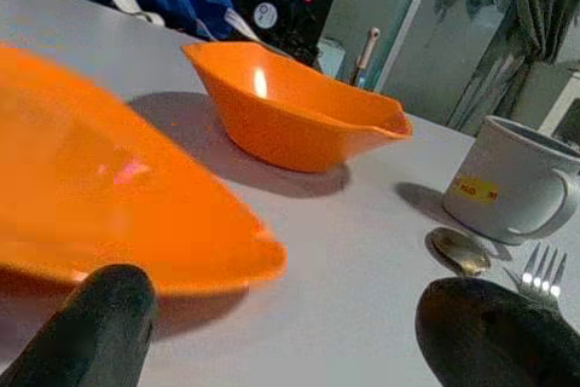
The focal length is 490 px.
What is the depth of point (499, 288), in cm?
8.5
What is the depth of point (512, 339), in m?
0.074
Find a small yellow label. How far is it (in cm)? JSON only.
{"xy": [479, 189], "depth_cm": 37.7}
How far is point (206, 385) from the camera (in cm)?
16.5
